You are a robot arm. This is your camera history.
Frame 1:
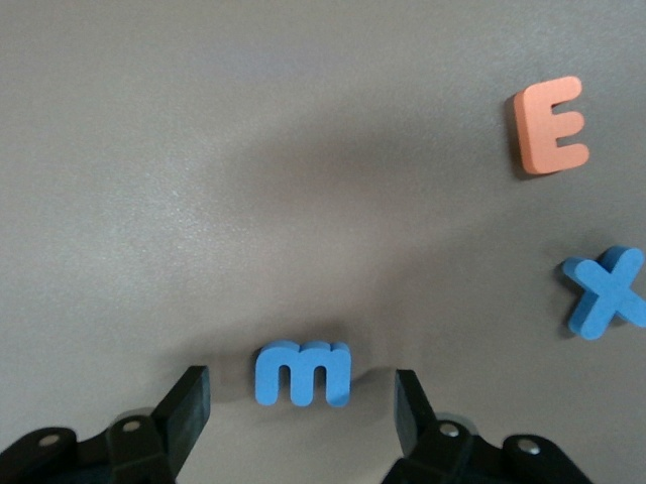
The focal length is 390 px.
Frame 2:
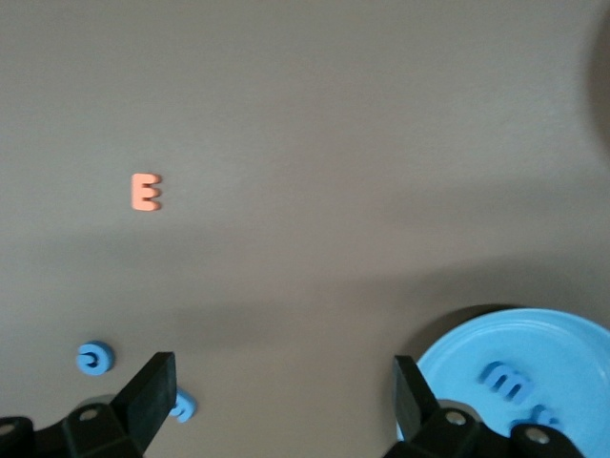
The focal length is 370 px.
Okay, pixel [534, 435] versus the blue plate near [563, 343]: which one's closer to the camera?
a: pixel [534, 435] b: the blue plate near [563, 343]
a

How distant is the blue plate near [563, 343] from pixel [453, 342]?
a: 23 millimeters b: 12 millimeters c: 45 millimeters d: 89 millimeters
d

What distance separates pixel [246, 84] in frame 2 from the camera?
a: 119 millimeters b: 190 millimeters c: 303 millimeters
c

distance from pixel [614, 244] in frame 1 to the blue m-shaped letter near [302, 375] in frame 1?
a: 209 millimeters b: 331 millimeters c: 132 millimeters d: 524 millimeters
c

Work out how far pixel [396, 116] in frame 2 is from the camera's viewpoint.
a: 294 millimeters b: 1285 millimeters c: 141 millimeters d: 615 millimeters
a

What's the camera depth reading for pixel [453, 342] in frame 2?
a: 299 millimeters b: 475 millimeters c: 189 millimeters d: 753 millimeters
a

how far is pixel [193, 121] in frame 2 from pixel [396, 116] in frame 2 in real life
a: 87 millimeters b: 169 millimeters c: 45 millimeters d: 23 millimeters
b

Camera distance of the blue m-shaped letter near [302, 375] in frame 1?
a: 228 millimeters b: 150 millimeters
b

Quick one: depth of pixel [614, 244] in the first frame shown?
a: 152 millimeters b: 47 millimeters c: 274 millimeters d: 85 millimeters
a

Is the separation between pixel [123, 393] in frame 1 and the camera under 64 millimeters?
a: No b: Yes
a

